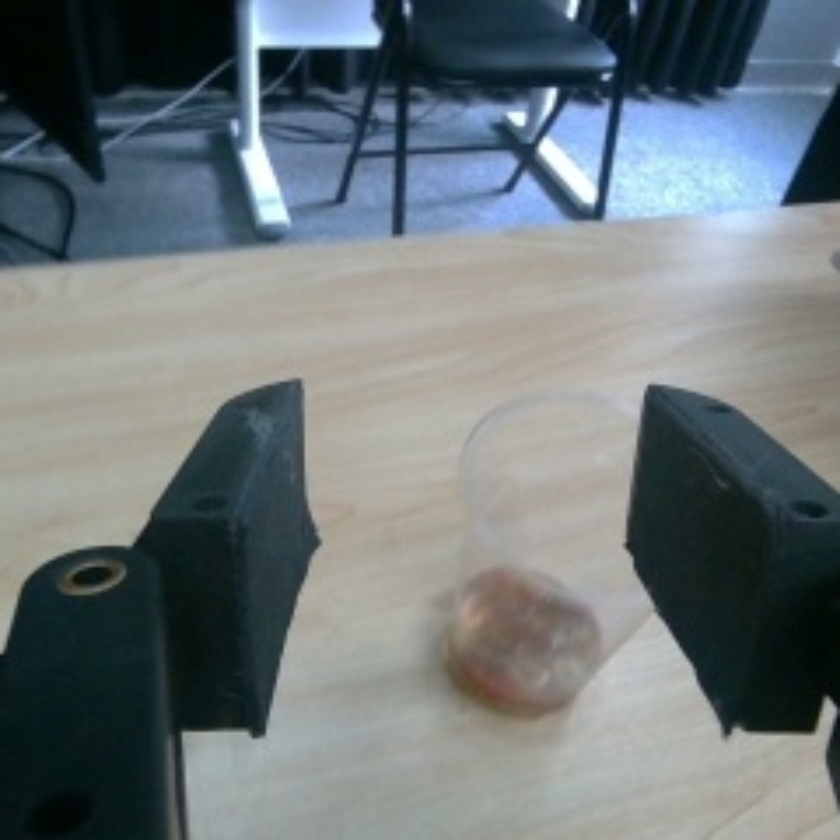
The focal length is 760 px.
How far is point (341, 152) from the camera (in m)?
1.889
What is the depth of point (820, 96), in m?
2.553
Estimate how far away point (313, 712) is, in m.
0.247
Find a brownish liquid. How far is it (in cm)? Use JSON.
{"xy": [523, 645], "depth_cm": 22.3}
